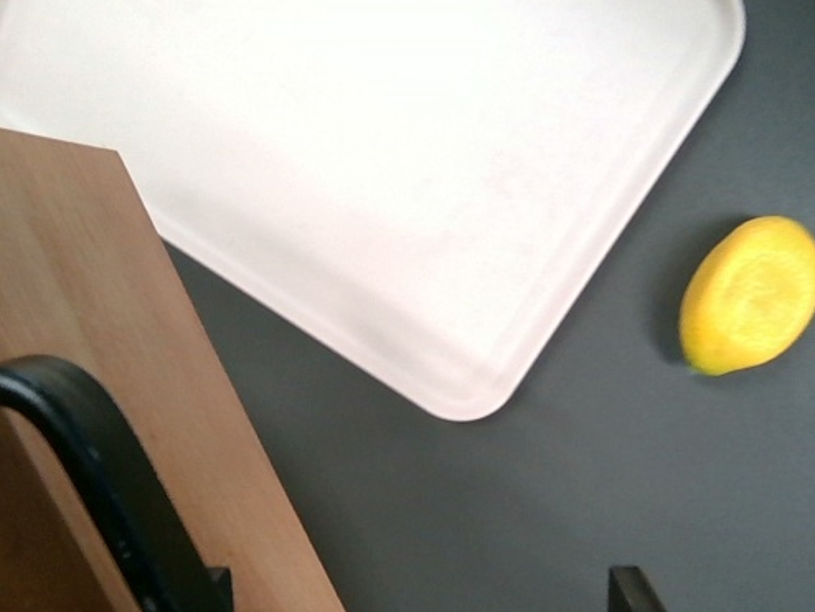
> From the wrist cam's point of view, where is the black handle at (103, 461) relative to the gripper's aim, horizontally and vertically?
Jog 47 mm left and 43 mm up.
